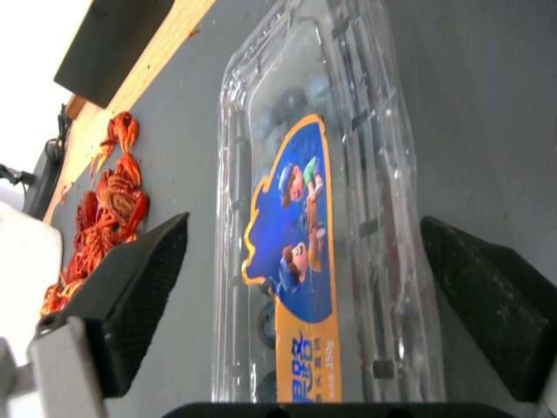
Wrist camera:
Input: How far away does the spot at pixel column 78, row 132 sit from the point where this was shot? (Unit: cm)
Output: 61.4 cm.
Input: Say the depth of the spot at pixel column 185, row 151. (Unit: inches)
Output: 11.4 in, roughly.
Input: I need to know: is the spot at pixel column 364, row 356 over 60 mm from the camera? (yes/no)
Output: yes
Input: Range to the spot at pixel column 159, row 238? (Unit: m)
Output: Estimated at 0.095 m.
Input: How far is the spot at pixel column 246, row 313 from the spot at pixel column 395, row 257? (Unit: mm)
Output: Roughly 97 mm.
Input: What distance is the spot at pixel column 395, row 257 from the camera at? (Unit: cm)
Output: 13.2 cm, roughly.
